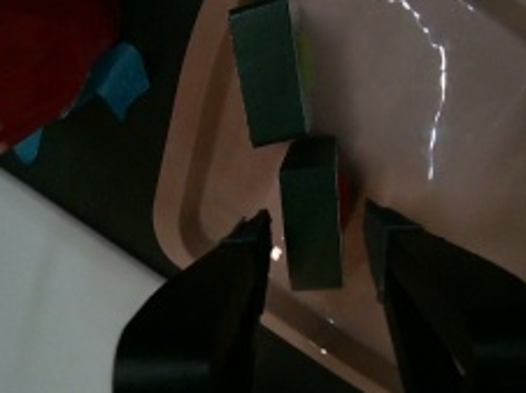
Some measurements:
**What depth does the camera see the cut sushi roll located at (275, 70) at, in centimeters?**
The cut sushi roll located at (275, 70) sits 12.6 centimeters from the camera.

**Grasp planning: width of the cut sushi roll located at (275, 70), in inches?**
The real width of the cut sushi roll located at (275, 70) is roughly 0.8 inches.

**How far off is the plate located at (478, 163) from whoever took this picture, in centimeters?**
Along the camera's viewing axis, the plate located at (478, 163) is 15.5 centimeters out.

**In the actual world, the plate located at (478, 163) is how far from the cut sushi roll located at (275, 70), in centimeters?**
The real-world distance between the plate located at (478, 163) and the cut sushi roll located at (275, 70) is approximately 9.2 centimeters.

